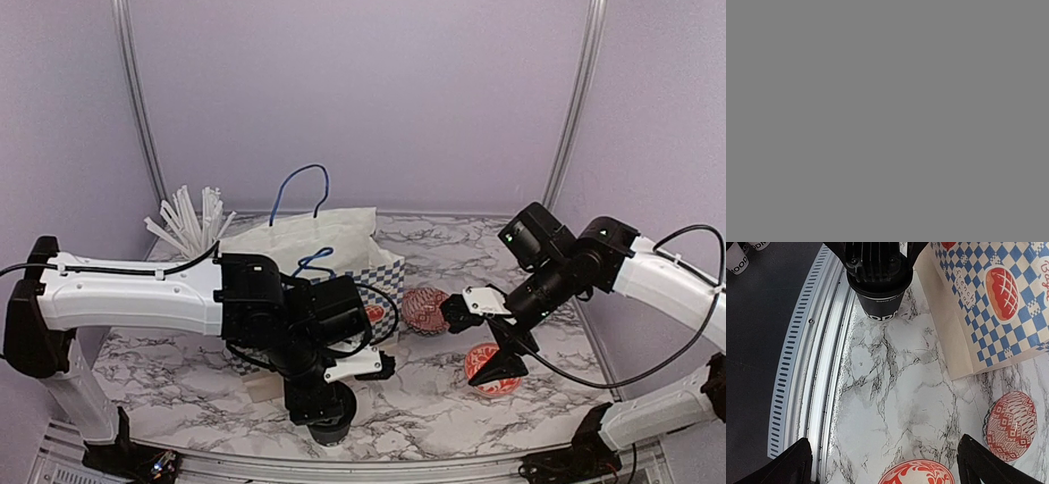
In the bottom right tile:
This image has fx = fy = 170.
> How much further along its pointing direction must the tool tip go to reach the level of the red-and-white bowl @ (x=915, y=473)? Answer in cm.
Around 7.2 centimeters to go.
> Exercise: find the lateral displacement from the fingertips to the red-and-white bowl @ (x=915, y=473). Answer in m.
Just about 0.050 meters to the right.
